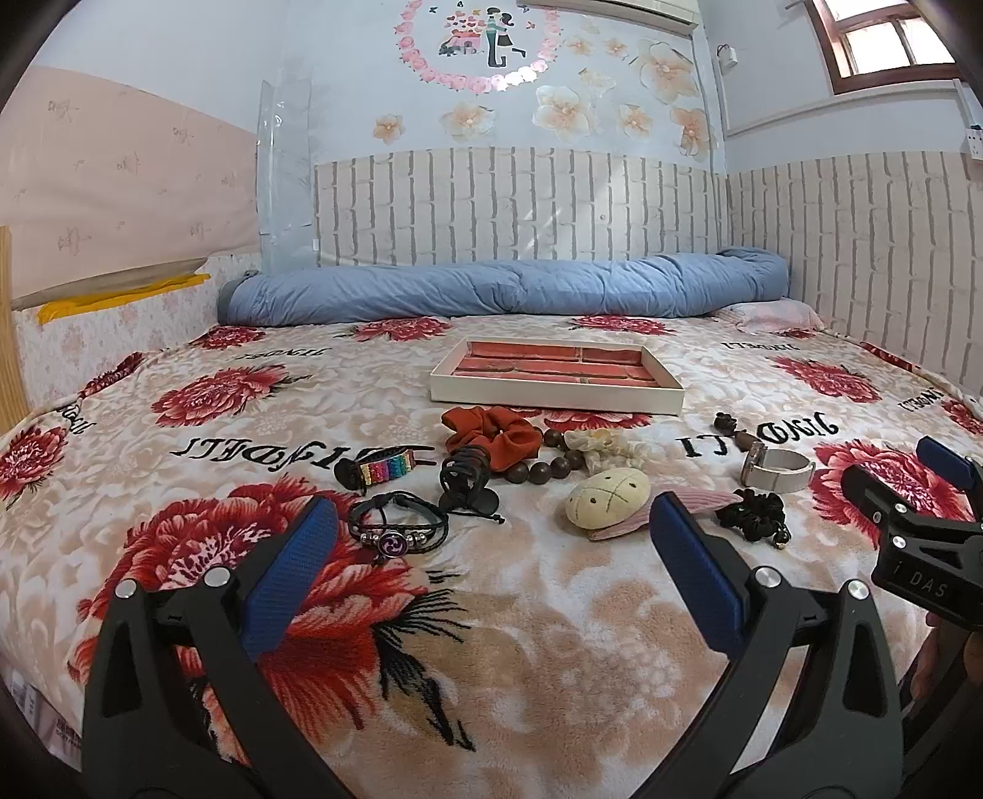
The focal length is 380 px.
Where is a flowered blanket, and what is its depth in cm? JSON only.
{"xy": [523, 659], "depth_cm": 15.4}
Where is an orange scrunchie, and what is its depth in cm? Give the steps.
Pixel: (503, 423)
Endpoints: (444, 414), (535, 456)
Size in pixels = √((535 − 444)² + (456 − 414)²) = 100 px
Actual size ≈ 9.4 cm
Distance from the camera = focal length × actual size ÷ size in pixels = 380 × 9.4 ÷ 100 = 35.7 cm
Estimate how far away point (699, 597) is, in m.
0.072
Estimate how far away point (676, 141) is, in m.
1.287
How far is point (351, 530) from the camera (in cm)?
24.5
